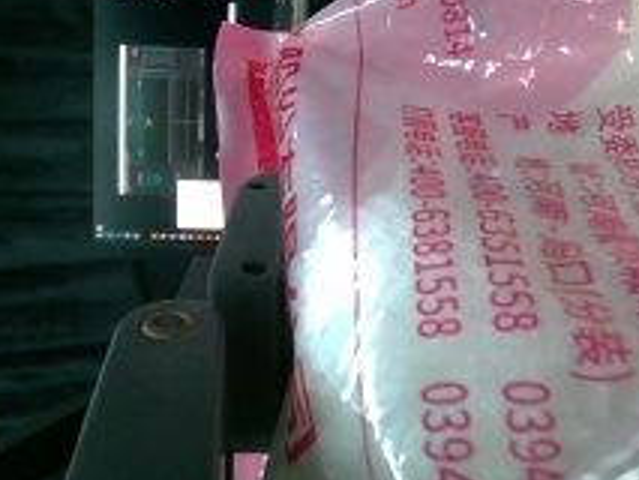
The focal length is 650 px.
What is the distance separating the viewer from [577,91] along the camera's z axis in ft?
0.445

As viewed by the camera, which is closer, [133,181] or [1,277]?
[133,181]

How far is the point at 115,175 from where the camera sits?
188.8cm

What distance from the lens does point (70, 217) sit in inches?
89.63

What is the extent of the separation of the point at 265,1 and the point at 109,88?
508 mm

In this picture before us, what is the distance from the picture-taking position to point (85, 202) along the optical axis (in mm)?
2268

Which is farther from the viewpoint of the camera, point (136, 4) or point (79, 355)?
point (79, 355)

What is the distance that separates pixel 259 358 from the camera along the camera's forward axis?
0.087m

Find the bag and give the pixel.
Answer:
(601, 241)

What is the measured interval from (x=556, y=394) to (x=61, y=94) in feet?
7.838

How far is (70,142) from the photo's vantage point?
224.2 cm

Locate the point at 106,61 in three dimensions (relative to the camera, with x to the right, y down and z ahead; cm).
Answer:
(-60.4, -50.7, 185.1)

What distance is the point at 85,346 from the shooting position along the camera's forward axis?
2329 mm

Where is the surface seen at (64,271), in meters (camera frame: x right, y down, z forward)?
(-0.891, 0.110, 2.301)

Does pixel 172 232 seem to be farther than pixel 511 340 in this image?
Yes

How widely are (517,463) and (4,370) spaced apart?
259.5 centimetres

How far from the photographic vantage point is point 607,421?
0.214 ft
